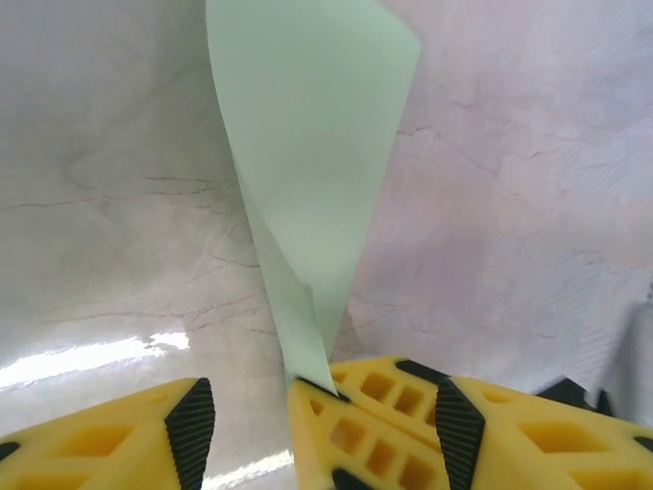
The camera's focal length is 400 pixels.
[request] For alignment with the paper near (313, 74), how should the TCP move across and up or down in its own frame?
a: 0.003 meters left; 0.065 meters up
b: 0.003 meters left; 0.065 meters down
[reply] a
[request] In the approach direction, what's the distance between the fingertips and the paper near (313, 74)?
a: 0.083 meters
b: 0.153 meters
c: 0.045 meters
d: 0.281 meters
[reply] a
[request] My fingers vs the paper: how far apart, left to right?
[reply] 0.003 meters left
